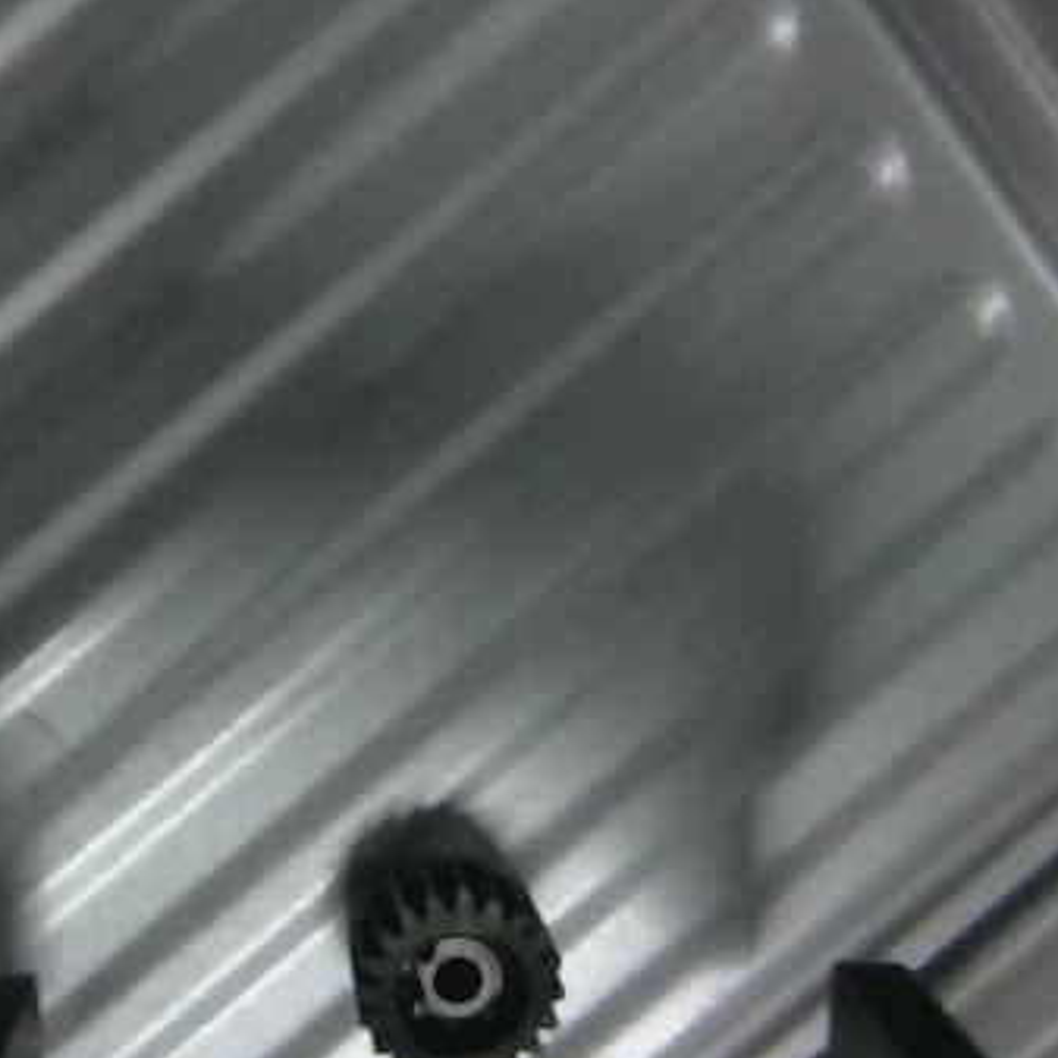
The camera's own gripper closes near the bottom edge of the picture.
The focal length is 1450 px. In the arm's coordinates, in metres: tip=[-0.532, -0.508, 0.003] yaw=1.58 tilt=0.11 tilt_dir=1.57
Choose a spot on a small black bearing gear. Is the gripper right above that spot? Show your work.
Small black bearing gear: pixel (450, 946)
Going straight down, the gripper lands at: (430, 1029)
Gap right in the picture ~ 0.000 m
Gap up in the picture ~ 0.014 m
Picture right, in the arm's axes = (cos(yaw), sin(yaw)) = (cos(1.58), sin(1.58)) = (-0.009, 1.000)
Picture up, in the arm's axes = (-sin(yaw), cos(yaw)) = (-1.000, -0.009)
Move = gap right * picture right + gap up * picture up = 0.000 * (-0.009, 1.000) + 0.014 * (-1.000, -0.009) = (-0.014, 0.000) m
Target = tip + move = (-0.532, -0.508) + (-0.014, 0.000) = (-0.546, -0.508) m
Distance to move = sqrt((-0.014)**2 + 0.000**2) = 0.014 m
Lined up (within 0.02 m)? 0.014 < 0.02, so yes
